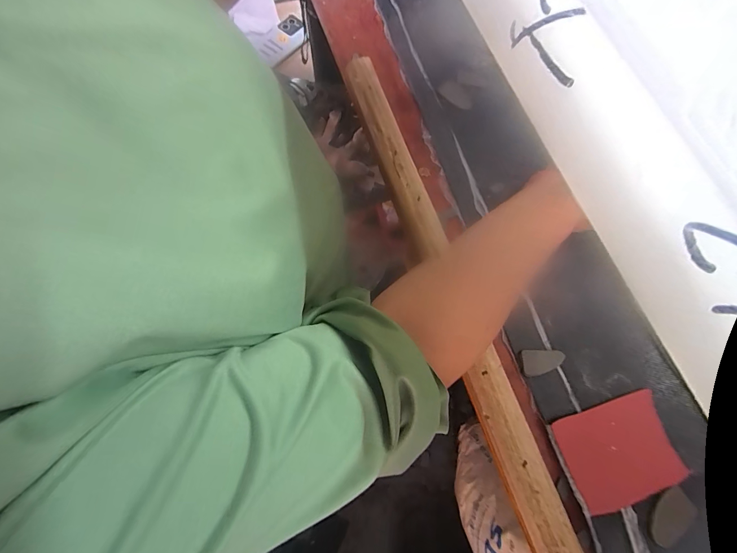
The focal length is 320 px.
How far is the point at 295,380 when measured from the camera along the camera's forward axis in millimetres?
155

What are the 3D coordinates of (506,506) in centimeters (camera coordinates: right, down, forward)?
(34.9, 58.1, 81.9)

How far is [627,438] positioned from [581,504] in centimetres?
7.9

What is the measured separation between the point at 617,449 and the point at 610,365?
7.6 cm

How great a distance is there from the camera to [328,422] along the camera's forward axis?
0.545ft

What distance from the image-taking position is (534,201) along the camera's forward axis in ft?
0.919

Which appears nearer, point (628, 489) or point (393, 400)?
point (393, 400)

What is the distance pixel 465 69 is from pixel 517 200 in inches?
9.63

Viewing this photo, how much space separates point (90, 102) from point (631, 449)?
1.511 ft

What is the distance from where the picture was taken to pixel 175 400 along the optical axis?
0.401ft

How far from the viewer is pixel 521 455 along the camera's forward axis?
0.928 ft

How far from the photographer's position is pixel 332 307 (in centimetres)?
20.5

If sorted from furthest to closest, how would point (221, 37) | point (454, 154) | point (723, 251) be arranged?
point (454, 154) → point (221, 37) → point (723, 251)

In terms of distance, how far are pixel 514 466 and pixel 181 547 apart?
267 millimetres

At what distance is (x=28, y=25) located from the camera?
0.123 m

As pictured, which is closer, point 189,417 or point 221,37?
point 189,417

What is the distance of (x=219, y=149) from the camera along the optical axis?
6.80 inches

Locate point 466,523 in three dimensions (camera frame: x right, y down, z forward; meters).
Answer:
(0.291, 0.731, 0.959)

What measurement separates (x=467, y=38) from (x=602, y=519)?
21.73 inches

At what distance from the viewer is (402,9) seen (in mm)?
457

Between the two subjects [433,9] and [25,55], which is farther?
[433,9]

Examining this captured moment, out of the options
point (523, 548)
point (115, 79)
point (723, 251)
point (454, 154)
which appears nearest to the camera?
point (723, 251)

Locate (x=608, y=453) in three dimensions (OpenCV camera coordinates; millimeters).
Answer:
(220, 162, 297)
